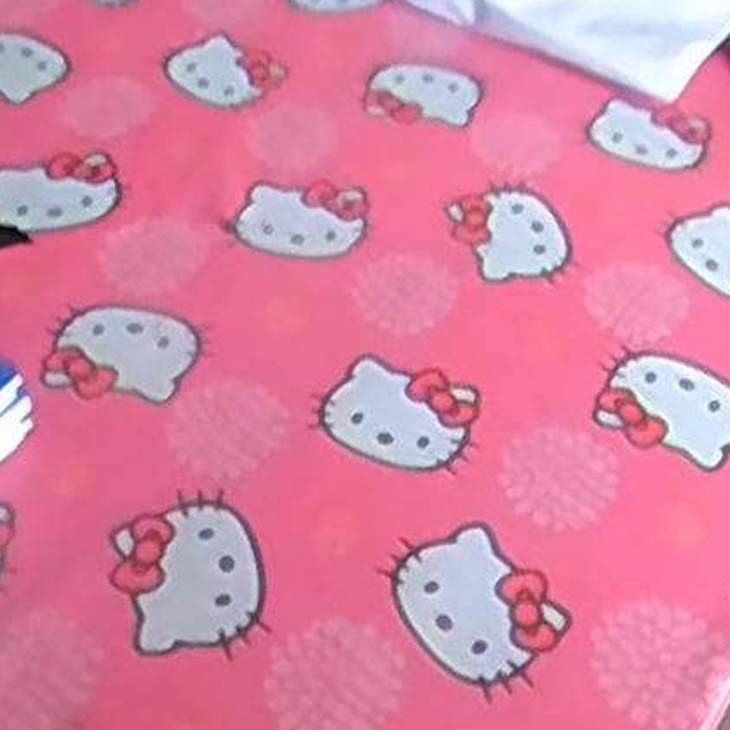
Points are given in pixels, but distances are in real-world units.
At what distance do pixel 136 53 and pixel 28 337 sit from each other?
300 mm

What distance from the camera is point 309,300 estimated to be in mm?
821

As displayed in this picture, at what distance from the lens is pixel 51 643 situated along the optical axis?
2.121 ft

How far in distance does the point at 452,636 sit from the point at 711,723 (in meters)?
0.125

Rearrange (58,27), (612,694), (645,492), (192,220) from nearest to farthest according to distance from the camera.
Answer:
(612,694), (645,492), (192,220), (58,27)

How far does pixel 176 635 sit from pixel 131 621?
0.92 inches

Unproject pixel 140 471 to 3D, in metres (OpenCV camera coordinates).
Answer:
(-0.118, 0.056, 0.723)

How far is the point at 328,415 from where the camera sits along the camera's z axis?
2.488 feet

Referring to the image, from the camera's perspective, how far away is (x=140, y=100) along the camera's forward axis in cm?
94.4

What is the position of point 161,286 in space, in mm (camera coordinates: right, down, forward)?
(-122, -47, 817)

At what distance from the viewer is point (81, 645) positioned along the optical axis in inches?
25.44

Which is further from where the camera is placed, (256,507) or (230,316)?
(230,316)

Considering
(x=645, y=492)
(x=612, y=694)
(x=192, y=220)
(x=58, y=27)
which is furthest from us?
(x=58, y=27)

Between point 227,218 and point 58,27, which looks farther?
point 58,27

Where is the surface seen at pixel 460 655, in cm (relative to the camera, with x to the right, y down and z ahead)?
(4.5, 13.7, 66.0)

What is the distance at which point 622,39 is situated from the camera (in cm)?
95.4

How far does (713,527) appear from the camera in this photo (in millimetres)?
727

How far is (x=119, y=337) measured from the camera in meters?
0.785

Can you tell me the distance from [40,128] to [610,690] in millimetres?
528

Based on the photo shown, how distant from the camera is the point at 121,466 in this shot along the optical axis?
2.377 feet

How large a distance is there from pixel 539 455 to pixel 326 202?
23.3 centimetres

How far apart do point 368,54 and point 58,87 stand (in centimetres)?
22.6
